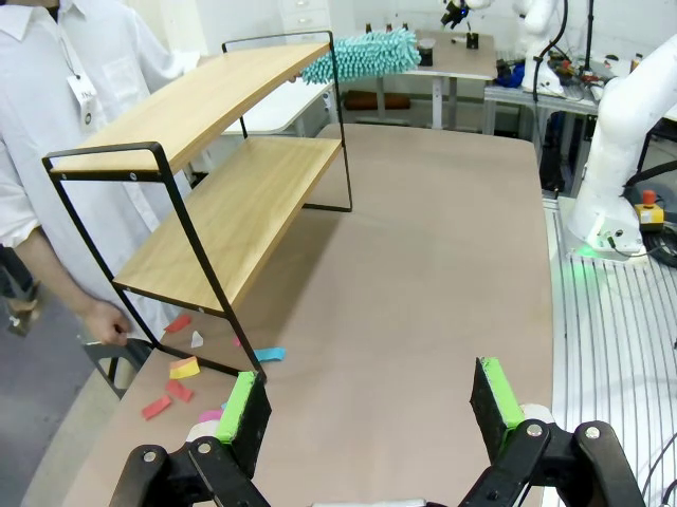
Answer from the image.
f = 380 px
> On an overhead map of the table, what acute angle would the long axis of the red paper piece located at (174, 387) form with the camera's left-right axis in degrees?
27
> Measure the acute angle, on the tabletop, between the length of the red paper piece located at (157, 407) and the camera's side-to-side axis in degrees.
39
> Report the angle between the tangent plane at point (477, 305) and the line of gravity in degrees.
90
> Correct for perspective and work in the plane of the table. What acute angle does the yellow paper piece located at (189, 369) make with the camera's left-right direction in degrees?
21
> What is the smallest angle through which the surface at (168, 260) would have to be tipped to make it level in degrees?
1
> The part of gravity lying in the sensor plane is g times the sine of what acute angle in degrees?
48
